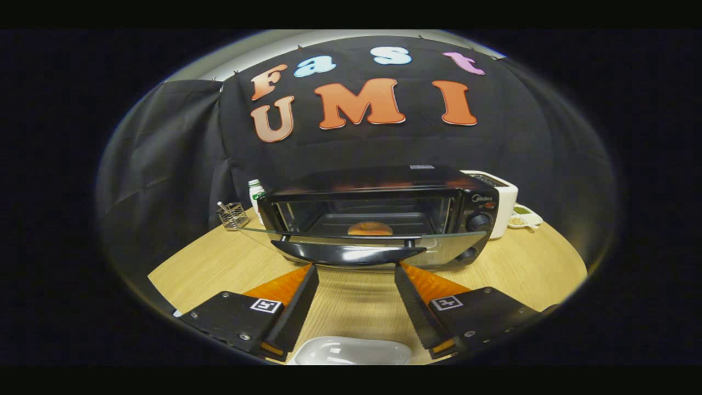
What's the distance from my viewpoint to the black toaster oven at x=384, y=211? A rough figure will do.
0.44 m
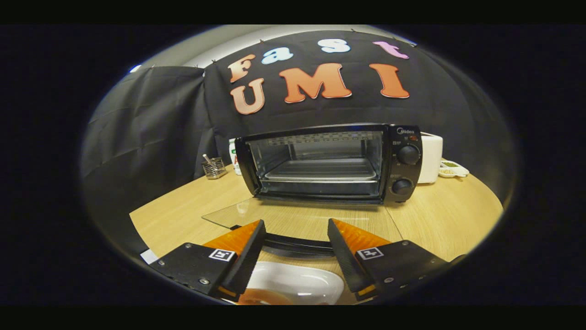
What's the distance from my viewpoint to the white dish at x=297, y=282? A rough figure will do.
0.14 m
